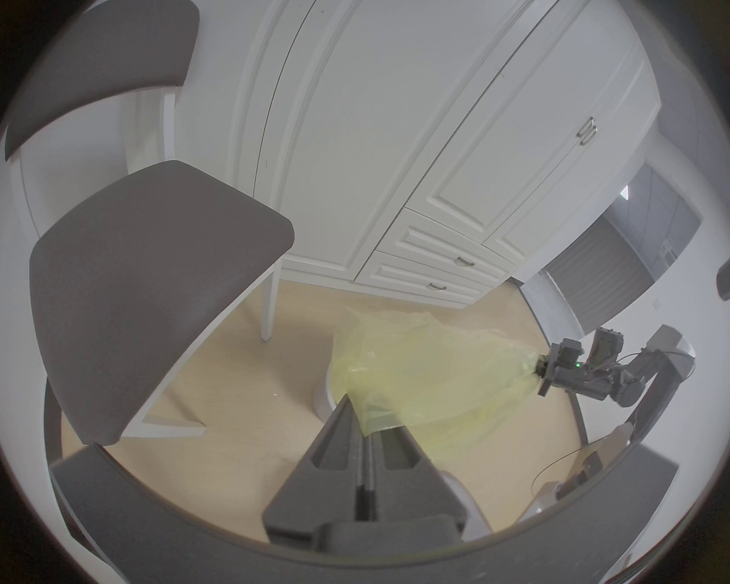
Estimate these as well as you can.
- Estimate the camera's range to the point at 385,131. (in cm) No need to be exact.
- 36 cm
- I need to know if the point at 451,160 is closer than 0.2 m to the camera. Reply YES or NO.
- NO
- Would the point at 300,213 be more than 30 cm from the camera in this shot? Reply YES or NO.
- YES
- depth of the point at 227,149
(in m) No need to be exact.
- 0.33 m
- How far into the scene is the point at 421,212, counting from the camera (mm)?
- 560 mm
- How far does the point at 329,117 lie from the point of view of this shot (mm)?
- 325 mm
